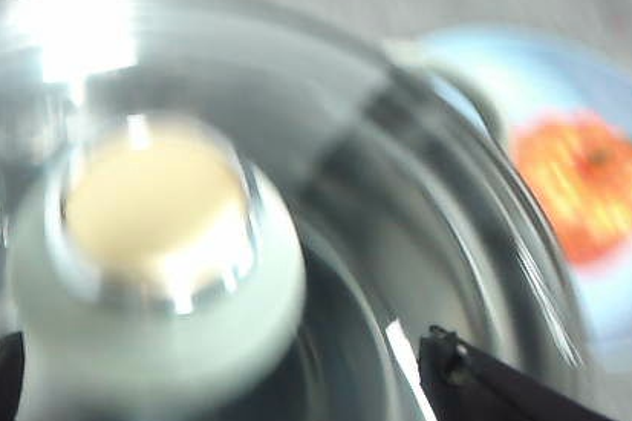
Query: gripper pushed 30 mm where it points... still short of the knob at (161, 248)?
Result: no
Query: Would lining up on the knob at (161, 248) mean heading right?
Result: no
